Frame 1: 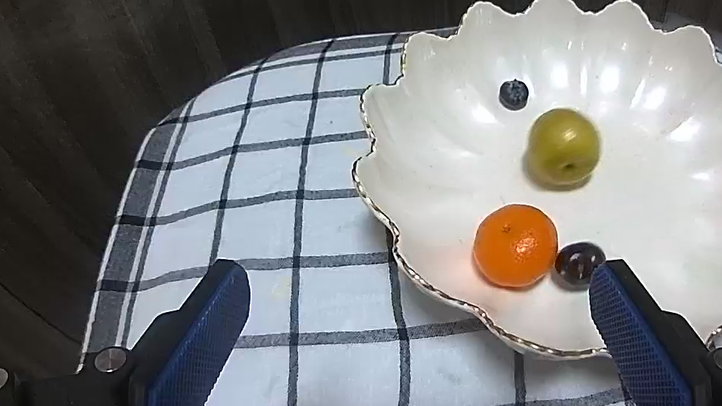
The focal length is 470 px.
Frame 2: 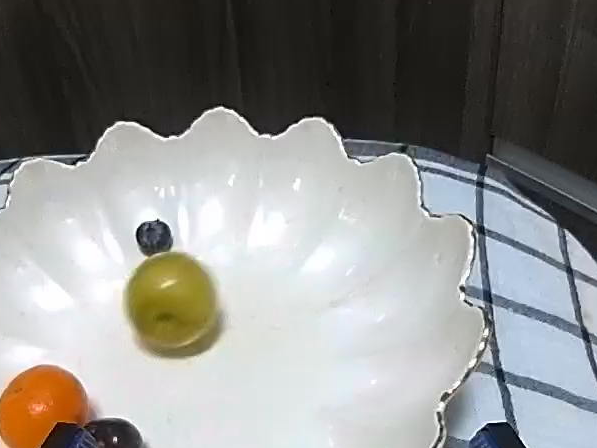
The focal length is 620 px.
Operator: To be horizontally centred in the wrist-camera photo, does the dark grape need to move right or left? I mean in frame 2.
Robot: right
